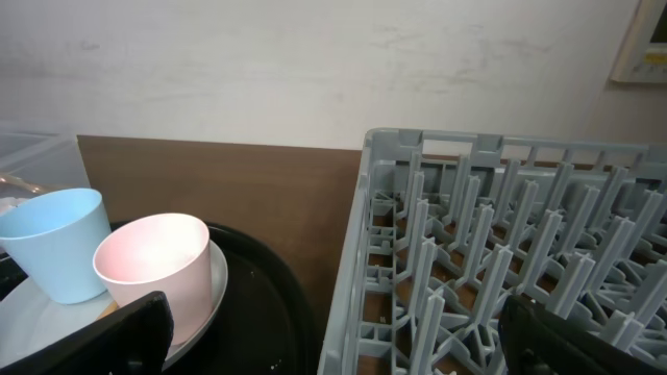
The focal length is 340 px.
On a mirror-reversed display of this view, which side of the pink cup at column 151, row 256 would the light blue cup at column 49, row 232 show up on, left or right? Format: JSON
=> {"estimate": "right"}
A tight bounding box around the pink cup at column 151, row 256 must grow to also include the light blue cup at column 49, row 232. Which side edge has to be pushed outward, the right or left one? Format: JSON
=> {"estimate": "left"}
